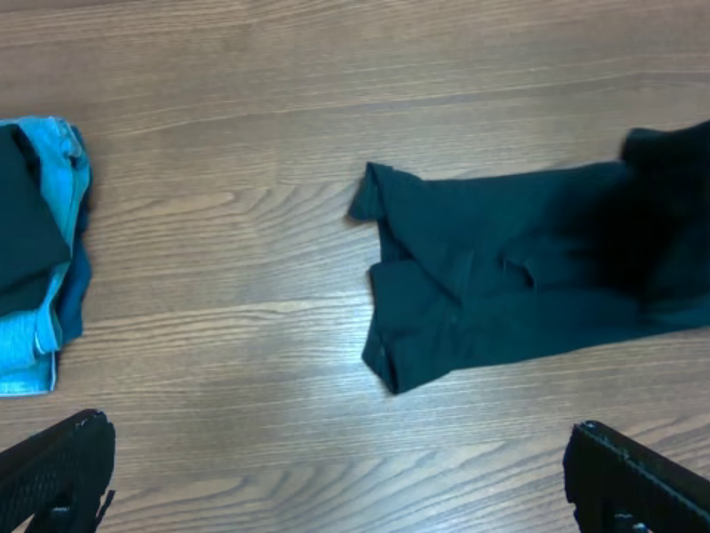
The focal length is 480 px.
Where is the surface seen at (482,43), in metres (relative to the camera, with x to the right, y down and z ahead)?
(0.151, -0.264, 0.571)

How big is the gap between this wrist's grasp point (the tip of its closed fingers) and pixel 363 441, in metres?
0.391

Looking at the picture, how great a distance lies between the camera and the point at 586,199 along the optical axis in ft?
1.711

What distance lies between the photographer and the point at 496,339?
48.4cm

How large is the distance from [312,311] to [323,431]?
0.117 meters

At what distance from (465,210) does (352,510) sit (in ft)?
1.039

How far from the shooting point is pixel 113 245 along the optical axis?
492mm

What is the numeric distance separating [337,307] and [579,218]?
27.3cm

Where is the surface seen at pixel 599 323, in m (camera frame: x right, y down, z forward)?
(0.250, 0.058, 0.495)

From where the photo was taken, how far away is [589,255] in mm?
508

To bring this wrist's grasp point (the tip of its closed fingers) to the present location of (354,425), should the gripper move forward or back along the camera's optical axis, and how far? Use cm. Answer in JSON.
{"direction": "forward", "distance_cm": 36.9}

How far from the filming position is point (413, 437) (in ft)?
1.526

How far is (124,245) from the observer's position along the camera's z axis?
0.493 meters

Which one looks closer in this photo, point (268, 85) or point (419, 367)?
point (419, 367)

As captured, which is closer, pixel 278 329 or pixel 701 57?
pixel 278 329

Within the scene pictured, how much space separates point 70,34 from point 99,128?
0.420 feet

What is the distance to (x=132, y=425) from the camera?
45.3 centimetres

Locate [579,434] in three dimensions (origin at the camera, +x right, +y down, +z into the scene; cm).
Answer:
(4.3, 3.2, 9.3)

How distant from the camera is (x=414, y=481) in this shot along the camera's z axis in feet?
1.496

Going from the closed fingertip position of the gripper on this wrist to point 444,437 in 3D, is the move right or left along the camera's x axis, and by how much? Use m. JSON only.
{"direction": "right", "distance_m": 0.090}

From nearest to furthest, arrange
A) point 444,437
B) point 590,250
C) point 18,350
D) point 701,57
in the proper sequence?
1. point 18,350
2. point 444,437
3. point 590,250
4. point 701,57

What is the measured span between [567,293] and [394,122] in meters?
0.262

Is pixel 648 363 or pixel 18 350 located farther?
pixel 648 363

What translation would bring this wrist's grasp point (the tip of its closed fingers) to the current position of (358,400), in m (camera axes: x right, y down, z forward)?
(0.007, 0.097, 0.375)

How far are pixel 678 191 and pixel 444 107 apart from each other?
0.274 metres

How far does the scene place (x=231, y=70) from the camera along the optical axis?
0.545 meters

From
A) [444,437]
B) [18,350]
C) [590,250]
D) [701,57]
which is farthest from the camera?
[701,57]
